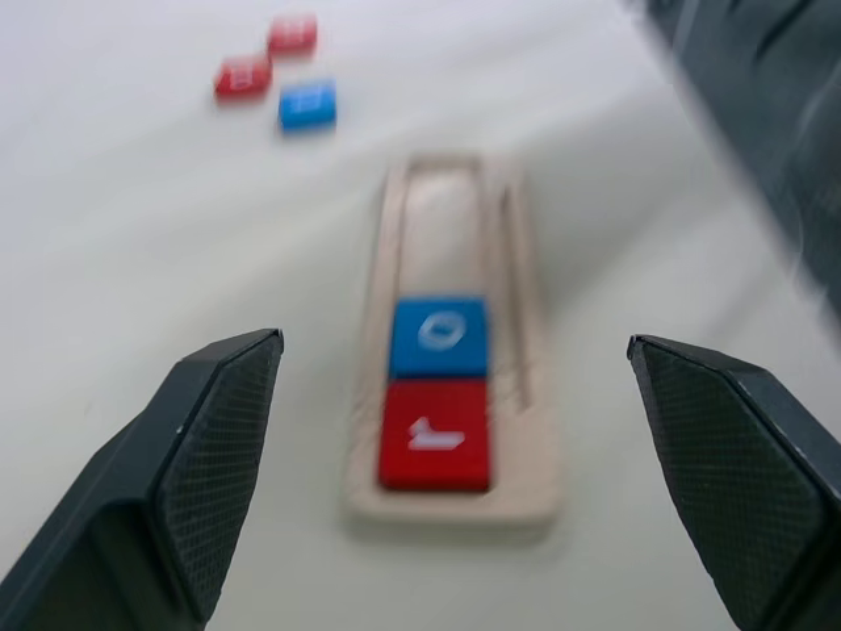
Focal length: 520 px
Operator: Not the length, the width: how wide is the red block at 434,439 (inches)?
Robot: 1.1 in
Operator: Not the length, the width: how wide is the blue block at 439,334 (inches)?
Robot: 1.2 in
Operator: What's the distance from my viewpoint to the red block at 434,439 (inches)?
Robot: 5.5 in
